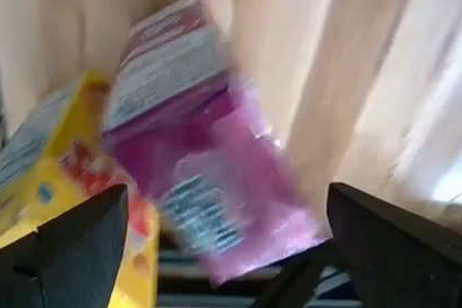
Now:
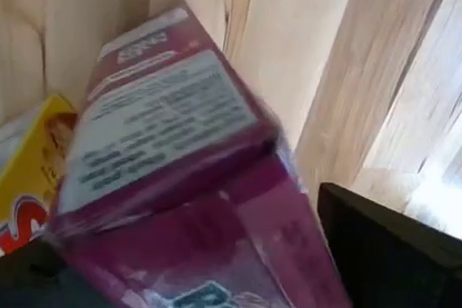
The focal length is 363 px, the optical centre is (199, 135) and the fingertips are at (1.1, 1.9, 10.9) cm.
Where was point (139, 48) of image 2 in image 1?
[158, 27]
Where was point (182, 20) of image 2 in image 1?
[192, 4]
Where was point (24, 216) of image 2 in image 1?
[80, 153]
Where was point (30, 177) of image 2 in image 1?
[80, 126]
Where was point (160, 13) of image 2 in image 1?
out of view
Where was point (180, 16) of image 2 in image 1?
[191, 0]
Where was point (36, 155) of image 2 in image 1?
[82, 110]
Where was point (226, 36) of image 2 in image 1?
[232, 18]
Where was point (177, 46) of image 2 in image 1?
[186, 23]
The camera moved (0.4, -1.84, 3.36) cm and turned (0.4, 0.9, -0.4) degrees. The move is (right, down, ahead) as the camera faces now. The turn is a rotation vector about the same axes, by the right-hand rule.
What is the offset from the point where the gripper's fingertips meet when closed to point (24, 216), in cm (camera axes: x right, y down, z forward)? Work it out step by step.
Match in image 1: (80, 153)
Lens distortion: small
With the camera's turn undone = (80, 153) rotated by (-0.4, -0.9, 0.4) degrees = (73, 155)
Parallax in y = 155 - 216 = -61 px
Pixels from centre = 155 - 135 = 20 px
Depth = (focal length * move down - pixels from centre * move ahead) / parallax = (363 * (-1.84) - 20 * 3.36) / (-61) = (-667.92 - 67.2) / (-61) = -735.12 / (-61) = 12.1 cm
Right of the camera = (x - centre x) * depth / focal length = (24 - 199) * 12.1 / 363 = -5.8 cm
Down from the camera = (y - centre y) * depth / focal length = (216 - 135) * 12.1 / 363 = 2.7 cm
From the fingertips = (right, down, depth) - fingertips = (-5.8, 2.7, 12.1) - (1.1, 1.9, 10.9) = (-6.9, 0.8, 1.2) cm
If I closed now, would that point be between the fingertips? no
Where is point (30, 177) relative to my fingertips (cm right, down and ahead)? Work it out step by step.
Match in image 1: (80, 126)
Lens distortion: small
With the camera's turn undone = (80, 126) rotated by (-0.4, -0.9, 0.4) degrees = (74, 128)
Parallax in y = 128 - 177 = -49 px
Pixels from centre = 128 - 135 = -7 px
Depth = (focal length * move down - pixels from centre * move ahead) / parallax = (363 * (-1.84) - (-7) * 3.36) / (-49) = (-667.92 - (-23.52)) / (-49) = -644.4 / (-49) = 13.2 cm
Right of the camera = (x - centre x) * depth / focal length = (30 - 199) * 13.2 / 363 = -6.1 cm
Down from the camera = (y - centre y) * depth / focal length = (177 - 135) * 13.2 / 363 = 1.5 cm
From the fingertips = (right, down, depth) - fingertips = (-6.1, 1.5, 13.2) - (1.1, 1.9, 10.9) = (-7.2, -0.4, 2.3) cm
If I closed now, would that point be between the fingertips? no
